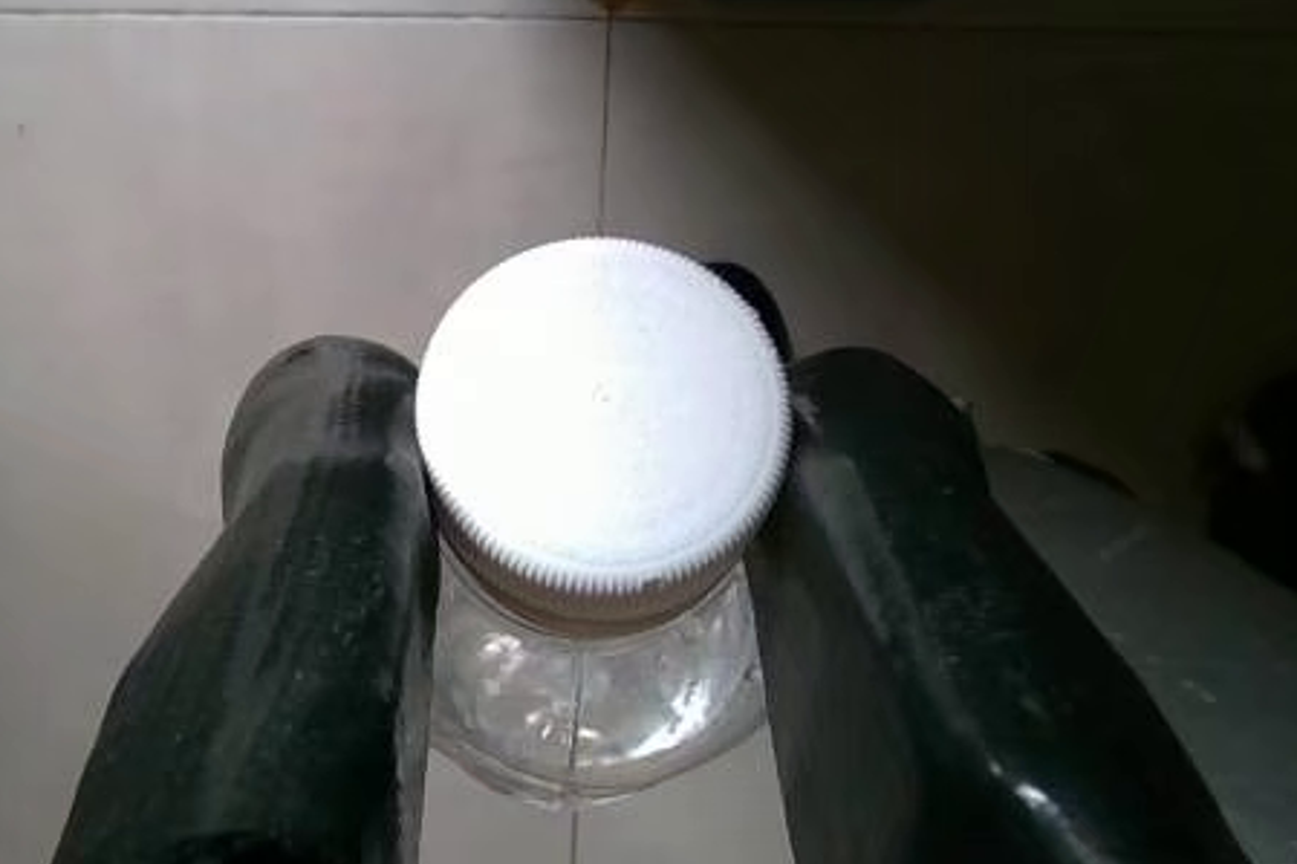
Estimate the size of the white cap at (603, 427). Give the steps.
True size ~ 3.0 cm
Endpoints: (603, 241), (603, 628)
Size in the image = 628 - 241 = 387 px
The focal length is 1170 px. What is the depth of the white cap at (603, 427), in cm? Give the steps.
Distance = focal length * true size / size in the image = 1170 * 3.0 / 387 = 9.1 cm
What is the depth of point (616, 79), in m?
0.614
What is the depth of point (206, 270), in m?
0.654
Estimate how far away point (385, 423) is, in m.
0.088
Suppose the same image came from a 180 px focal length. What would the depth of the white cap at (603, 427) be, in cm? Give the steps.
Distance = focal length * true size / size in the image = 180 * 3.0 / 387 = 1.4 cm
